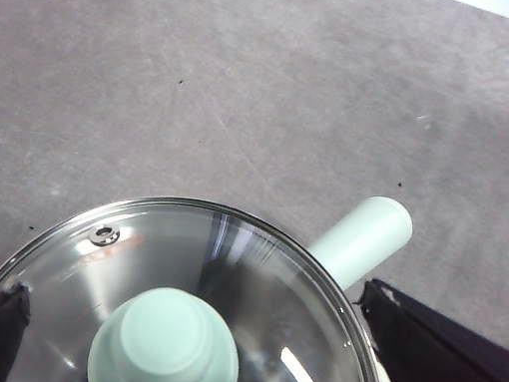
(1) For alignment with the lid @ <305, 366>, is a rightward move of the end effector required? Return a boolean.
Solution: true
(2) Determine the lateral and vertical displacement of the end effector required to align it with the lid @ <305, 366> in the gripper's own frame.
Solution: Right: 4.4 centimetres and down: 6.4 centimetres.
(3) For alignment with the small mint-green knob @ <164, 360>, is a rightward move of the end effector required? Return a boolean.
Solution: false
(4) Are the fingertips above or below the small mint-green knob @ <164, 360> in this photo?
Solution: Above.
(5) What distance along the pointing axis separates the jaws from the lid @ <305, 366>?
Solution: About 4.4 centimetres.
